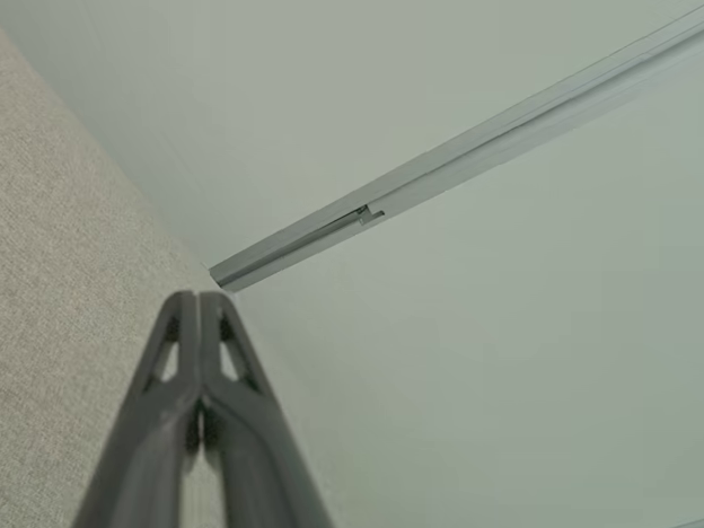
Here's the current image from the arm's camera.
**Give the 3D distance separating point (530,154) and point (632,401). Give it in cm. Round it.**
56

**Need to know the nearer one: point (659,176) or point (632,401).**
point (659,176)

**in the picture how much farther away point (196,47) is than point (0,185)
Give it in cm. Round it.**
39

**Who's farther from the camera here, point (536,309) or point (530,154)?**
point (536,309)

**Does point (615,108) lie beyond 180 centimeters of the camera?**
Nope.

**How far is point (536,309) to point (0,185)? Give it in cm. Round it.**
86

